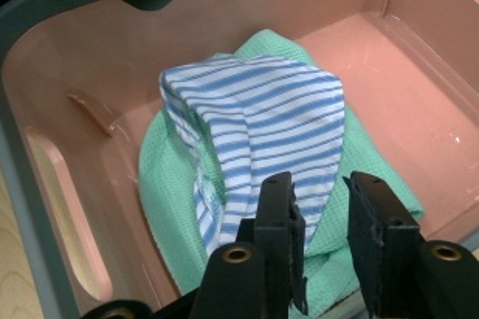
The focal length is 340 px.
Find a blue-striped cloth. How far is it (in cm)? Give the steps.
Position in the image: (255, 109)
Endpoints: (194, 156), (341, 142)
Size in the image = √((341 − 194)² + (156 − 142)²) = 148 px
True size ≈ 8.5 cm
Depth = focal length × true size ÷ size in the image = 340 × 8.5 ÷ 148 = 19.5 cm
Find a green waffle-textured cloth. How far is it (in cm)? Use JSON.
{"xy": [166, 169], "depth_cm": 20.9}
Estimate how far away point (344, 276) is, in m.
0.160
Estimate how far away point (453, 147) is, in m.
0.226
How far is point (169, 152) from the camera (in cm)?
21.3
